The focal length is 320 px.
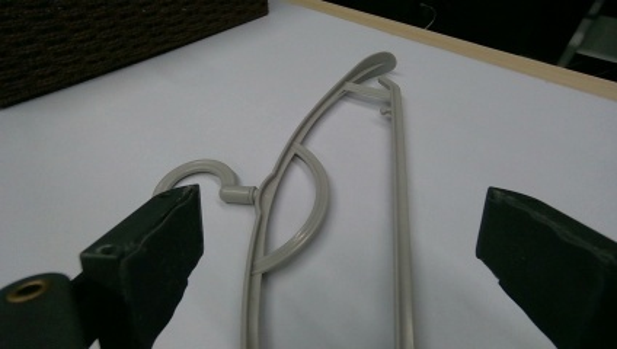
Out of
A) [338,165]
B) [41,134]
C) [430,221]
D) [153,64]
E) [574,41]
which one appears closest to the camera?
[430,221]

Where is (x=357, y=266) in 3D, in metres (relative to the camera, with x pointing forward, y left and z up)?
(0.199, -0.031, -0.058)

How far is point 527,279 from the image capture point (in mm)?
75

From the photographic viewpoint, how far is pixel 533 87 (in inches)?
13.25

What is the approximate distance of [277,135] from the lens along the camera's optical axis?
29.3cm

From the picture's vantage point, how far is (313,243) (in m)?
0.212

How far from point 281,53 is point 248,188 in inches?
9.73

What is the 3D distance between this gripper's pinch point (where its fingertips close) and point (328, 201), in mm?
125

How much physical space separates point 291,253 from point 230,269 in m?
0.041

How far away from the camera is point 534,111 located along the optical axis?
308 millimetres

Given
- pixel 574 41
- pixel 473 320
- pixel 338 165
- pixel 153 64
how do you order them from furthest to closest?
1. pixel 574 41
2. pixel 153 64
3. pixel 338 165
4. pixel 473 320

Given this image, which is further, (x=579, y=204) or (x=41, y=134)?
(x=41, y=134)

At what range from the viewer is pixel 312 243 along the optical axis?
0.212m

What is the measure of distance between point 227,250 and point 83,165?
0.168 m

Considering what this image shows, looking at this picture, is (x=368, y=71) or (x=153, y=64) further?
(x=153, y=64)

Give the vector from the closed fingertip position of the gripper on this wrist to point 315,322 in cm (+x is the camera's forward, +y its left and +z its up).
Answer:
(6.4, 0.5, -7.6)

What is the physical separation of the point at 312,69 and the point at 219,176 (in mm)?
197

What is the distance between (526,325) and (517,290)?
127mm

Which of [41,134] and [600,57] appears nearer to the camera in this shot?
[41,134]

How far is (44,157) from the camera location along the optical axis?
0.934 feet

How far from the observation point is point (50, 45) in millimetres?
336

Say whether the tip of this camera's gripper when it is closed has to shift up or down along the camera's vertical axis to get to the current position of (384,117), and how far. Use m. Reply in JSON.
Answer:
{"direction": "up", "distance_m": 0.062}

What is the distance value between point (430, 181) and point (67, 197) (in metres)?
0.287

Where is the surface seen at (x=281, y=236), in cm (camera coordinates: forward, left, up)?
(21.7, 1.8, -4.2)

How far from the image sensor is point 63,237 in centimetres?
22.3

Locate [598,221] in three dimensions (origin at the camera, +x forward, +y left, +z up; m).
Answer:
(0.216, -0.200, -0.033)

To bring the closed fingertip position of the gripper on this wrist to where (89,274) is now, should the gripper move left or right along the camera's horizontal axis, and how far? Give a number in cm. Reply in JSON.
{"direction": "left", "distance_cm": 5.0}
